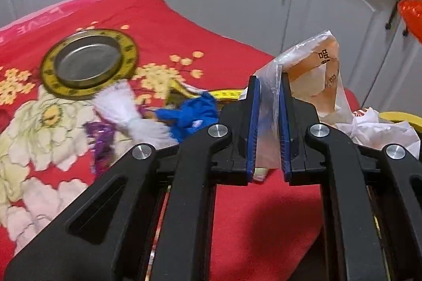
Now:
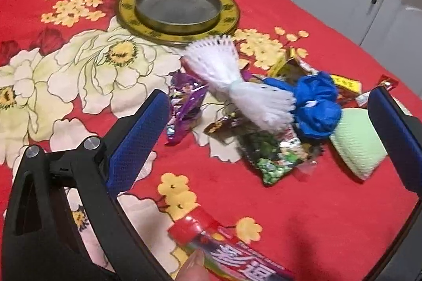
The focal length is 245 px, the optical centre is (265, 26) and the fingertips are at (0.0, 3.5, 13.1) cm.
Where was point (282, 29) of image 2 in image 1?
[177, 55]
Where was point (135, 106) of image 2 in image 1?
[69, 157]
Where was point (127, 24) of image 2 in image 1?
[51, 89]
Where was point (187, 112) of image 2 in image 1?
[99, 153]
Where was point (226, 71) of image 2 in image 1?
[125, 112]
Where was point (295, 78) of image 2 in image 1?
[180, 103]
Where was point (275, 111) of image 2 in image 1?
[154, 140]
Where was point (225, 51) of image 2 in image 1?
[123, 94]
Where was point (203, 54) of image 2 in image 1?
[107, 102]
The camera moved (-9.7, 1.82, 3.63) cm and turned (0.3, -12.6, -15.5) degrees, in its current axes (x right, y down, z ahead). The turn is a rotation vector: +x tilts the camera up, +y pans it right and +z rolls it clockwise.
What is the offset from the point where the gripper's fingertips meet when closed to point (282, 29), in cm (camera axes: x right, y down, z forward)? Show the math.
Match in image 1: (177, 55)
Lens distortion: too large to triangulate
Depth by eye ≈ 39.6 cm
Right of the camera = (x − centre x) × depth ÷ focal length = (282 − 265) × 39.6 ÷ 245 = 2.7 cm
Down from the camera = (y − centre y) × depth ÷ focal length = (29 − 26) × 39.6 ÷ 245 = 0.5 cm
Offset = (right, down, depth) − fingertips = (2.7, 0.5, 39.6) − (0.0, 3.5, 13.1) = (2.7, -3.0, 26.5) cm
If I closed now, would that point be between the fingertips? no
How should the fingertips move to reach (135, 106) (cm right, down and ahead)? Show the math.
Match in image 1: (69, 157)
Lens distortion: too large to triangulate
Depth by eye ≈ 20.4 cm
Right of the camera ≈ -12.7 cm
Down from the camera ≈ 7.8 cm
Offset = (right, down, depth) − fingertips = (-12.7, 7.8, 20.4) − (0.0, 3.5, 13.1) = (-12.7, 4.3, 7.3) cm
If I closed now, would that point be between the fingertips? no
